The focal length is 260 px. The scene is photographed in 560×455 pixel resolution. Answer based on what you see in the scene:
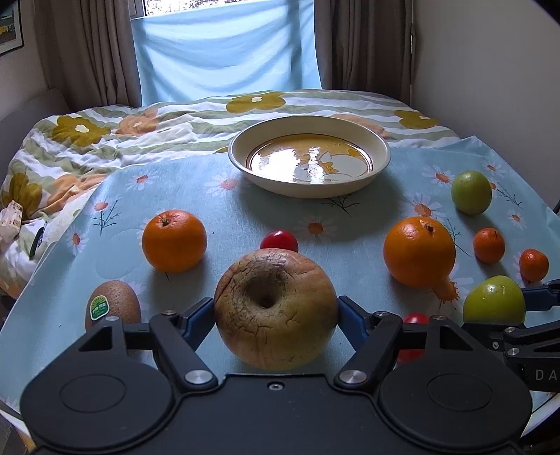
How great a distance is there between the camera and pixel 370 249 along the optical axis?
0.726 ft

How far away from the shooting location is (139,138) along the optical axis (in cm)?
92.3

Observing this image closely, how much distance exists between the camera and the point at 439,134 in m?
0.73

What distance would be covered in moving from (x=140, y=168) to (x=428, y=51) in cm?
142.1

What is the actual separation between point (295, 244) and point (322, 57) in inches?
57.19

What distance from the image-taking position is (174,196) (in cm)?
29.8

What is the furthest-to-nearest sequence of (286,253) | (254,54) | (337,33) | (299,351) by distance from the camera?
(254,54) > (337,33) > (286,253) > (299,351)

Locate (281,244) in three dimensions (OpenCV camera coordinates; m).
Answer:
(0.004, 0.001, 0.198)

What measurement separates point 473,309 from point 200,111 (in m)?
1.14

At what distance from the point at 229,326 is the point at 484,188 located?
0.29 m

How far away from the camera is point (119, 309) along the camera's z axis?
15.7 centimetres

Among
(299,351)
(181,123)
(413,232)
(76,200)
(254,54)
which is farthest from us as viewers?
(254,54)

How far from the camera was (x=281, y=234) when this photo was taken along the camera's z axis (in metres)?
0.20

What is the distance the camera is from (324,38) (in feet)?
3.54

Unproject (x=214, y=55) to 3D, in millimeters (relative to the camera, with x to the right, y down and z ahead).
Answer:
(-361, -1105, 1216)

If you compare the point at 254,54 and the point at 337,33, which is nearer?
the point at 337,33

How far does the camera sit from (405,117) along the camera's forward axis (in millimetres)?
902

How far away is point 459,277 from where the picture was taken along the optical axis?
19.0 cm

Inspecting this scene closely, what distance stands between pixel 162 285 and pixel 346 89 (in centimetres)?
152.1

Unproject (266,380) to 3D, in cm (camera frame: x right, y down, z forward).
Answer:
(-0.2, 3.6, 6.1)

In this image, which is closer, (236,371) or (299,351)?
(299,351)

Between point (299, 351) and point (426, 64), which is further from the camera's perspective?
point (426, 64)

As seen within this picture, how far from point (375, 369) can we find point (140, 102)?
180.5 centimetres
